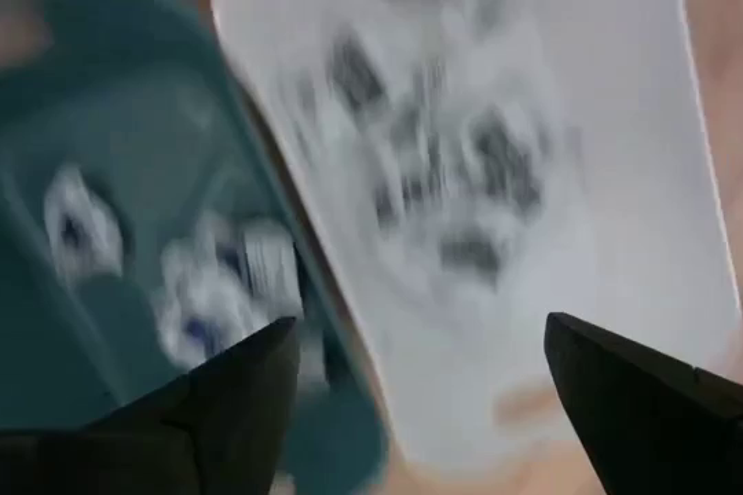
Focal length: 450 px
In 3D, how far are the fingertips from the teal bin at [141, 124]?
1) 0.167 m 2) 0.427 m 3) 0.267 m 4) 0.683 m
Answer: 1
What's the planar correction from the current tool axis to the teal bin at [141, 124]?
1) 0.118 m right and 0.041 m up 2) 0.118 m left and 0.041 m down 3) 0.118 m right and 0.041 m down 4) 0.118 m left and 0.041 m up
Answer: 4
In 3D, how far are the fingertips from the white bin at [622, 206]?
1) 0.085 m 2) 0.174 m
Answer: 2
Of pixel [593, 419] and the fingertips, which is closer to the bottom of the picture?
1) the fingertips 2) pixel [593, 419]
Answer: 2
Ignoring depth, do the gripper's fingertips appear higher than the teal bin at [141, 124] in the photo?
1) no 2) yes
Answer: 1
